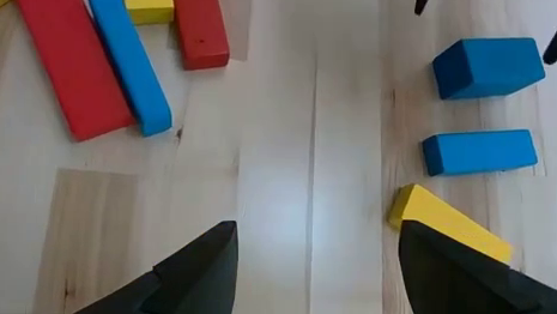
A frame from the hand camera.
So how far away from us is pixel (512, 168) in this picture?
Approximately 25.4cm.

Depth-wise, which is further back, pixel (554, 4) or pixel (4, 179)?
Pixel (554, 4).

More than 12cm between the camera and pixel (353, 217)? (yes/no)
Yes.

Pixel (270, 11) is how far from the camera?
Approximately 24.2cm.

